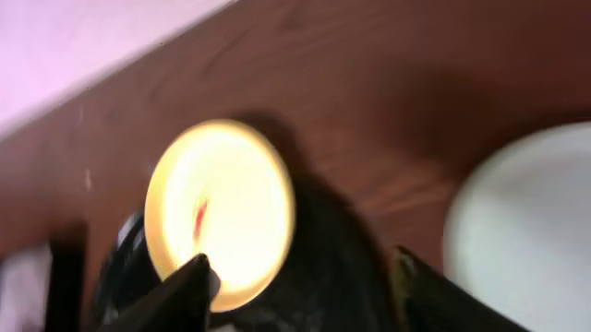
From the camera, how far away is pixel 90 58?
470mm

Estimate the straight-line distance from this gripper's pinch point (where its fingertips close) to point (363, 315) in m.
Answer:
0.187

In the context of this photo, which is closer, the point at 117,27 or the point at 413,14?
the point at 413,14

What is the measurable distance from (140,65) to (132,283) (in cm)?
35.0

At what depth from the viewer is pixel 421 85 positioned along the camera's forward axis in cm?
28.6

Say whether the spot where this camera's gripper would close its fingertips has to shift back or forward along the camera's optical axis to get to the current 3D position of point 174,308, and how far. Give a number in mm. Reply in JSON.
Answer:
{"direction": "back", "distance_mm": 27}

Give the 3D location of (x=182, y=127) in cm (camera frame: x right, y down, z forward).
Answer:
(-15.5, -5.2, 41.9)

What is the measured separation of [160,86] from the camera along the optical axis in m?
0.466

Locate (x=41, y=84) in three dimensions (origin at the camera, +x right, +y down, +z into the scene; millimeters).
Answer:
(-427, -136, 503)

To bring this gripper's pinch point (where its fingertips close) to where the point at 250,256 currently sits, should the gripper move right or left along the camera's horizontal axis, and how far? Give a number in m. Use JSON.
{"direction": "left", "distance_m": 0.041}

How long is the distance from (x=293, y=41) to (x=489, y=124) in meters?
0.237

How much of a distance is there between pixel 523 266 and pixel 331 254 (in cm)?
14.3

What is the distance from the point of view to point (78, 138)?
20.98 inches

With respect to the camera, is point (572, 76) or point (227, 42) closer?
point (572, 76)

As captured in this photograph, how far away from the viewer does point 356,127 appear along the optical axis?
30.4cm

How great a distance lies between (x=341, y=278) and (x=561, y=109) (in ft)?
0.730

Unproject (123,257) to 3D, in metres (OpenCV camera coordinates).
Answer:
(-0.215, 0.118, 0.377)

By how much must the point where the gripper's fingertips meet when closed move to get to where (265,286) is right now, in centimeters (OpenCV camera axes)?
(-2.4, 7.4, 17.3)

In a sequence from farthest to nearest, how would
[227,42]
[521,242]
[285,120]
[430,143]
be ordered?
[227,42] → [285,120] → [430,143] → [521,242]

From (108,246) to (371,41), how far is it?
43.8cm

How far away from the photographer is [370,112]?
0.301m

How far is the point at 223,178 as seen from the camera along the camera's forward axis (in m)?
0.324

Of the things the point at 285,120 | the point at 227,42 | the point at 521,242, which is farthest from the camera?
the point at 227,42

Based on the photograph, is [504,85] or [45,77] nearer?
[504,85]

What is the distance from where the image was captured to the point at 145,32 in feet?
1.465

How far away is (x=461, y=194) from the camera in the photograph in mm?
244

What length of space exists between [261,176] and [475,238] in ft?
0.625
